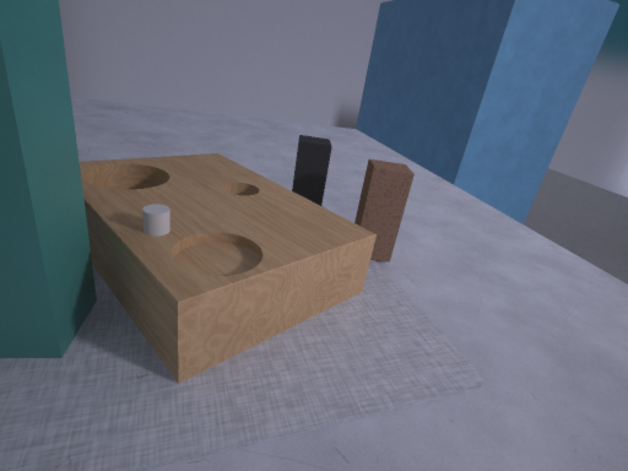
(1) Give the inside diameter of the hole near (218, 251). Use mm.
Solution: Approximately 43 millimetres.
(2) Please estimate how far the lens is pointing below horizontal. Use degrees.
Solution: Approximately 26 degrees.
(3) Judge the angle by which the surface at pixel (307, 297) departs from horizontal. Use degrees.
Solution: Approximately 90 degrees.
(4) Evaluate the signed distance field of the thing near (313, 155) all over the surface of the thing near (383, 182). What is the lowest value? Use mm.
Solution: Approximately 36 millimetres.
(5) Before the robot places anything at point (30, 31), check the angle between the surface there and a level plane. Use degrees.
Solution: Approximately 90 degrees.
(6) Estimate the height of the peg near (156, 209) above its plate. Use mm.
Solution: Approximately 12 millimetres.
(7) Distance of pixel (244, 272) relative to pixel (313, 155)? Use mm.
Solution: Approximately 159 millimetres.
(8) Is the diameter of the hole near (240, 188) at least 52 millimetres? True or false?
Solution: False.
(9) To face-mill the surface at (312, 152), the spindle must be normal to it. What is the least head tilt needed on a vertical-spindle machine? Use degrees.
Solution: Approximately 90 degrees.
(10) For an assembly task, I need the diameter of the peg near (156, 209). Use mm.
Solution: Approximately 13 millimetres.
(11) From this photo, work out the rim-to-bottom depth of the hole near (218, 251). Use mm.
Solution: Approximately 6 millimetres.
